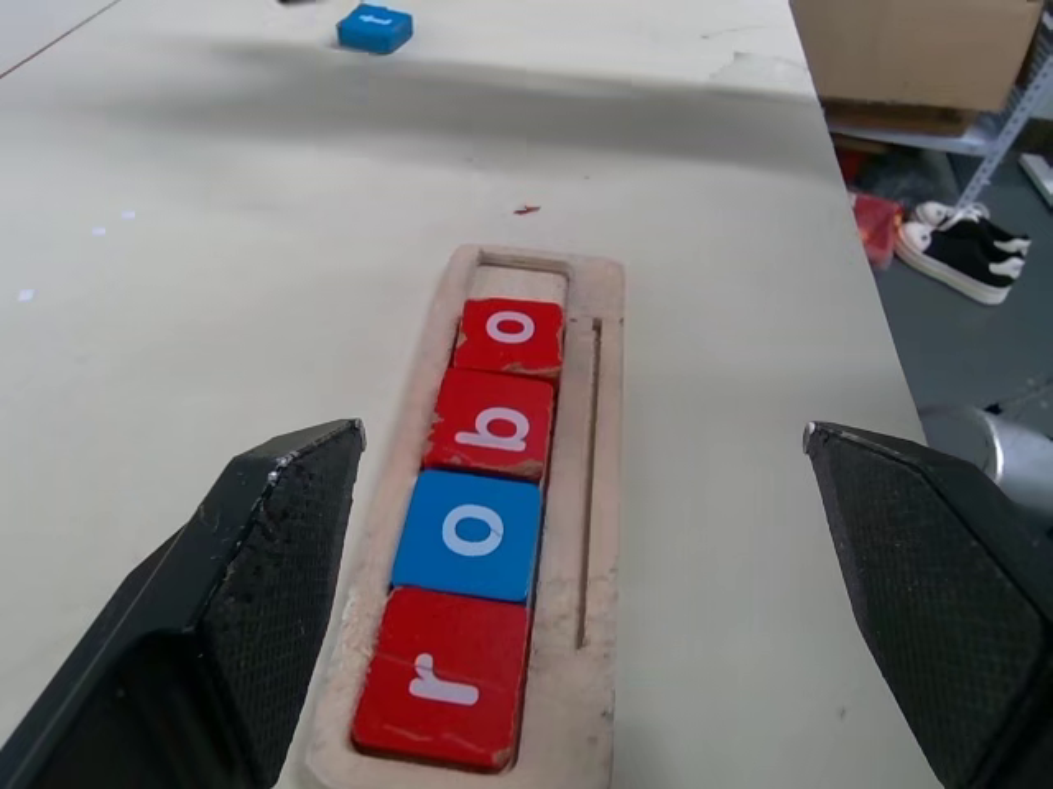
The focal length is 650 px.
Input: how wide would u say the blue block @ 473,526 is
A. 0.8 inches B. 1.3 inches C. 1.9 inches
Output: B.
Input: What is the distance between the camera and the blue block @ 473,526?
A. 10.2 inches B. 6.1 inches
Output: B.
